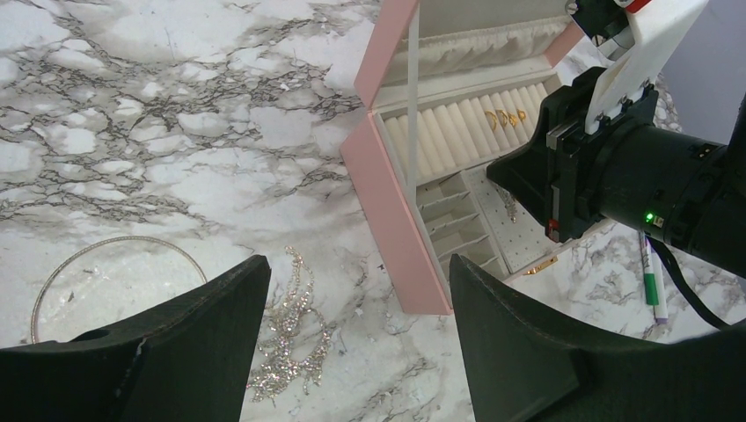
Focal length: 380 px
On which side should I place a label so it stays clear of the marble located at (182, 110), left or right?
[A] right [B] left
A
Which side, left or right, should the arm veer to avoid clipping the marble located at (182, 110)?
[A] left [B] right
B
